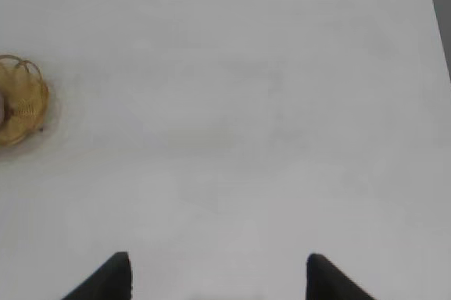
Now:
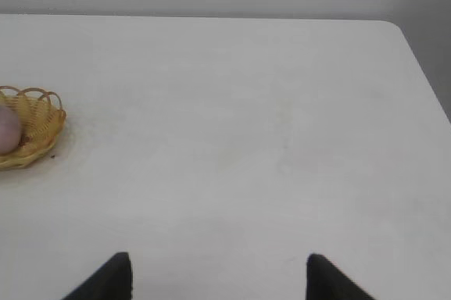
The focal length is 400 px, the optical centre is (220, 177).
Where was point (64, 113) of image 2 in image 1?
[45, 87]
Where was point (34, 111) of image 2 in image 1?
[12, 80]
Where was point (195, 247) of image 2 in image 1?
[185, 232]
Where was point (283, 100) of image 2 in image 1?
[276, 55]
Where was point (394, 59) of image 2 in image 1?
out of view
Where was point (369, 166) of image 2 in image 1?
[354, 141]
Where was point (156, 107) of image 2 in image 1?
[141, 65]
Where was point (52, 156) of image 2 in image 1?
[40, 129]
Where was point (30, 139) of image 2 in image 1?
[14, 112]
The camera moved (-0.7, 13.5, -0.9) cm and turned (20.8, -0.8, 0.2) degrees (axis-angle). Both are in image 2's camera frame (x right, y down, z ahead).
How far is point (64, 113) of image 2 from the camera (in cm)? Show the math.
In image 1: (45, 87)
Lens distortion: small
Corrected for the turn = (45, 87) rotated by (-20.8, 0.8, -0.2) degrees = (54, 235)
Disparity in y = 235 - 113 = 122 px
Pixels from centre = 235 - 177 = 58 px
Depth = (focal length * move down - pixels from centre * move ahead) / disparity = (400 * 13.5 - 58 * (-0.9)) / 122 = (5400 - (-52.2)) / 122 = 5452.2 / 122 = 44.7 cm
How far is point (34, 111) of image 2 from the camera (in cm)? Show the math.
In image 1: (12, 80)
Lens distortion: small
Corrected for the turn = (12, 80) rotated by (-20.8, 0.8, -0.2) degrees = (23, 228)
Disparity in y = 228 - 111 = 117 px
Pixels from centre = 228 - 177 = 51 px
Depth = (focal length * move down - pixels from centre * move ahead) / disparity = (400 * 13.5 - 51 * (-0.9)) / 117 = (5400 - (-45.9)) / 117 = 5445.9 / 117 = 46.5 cm
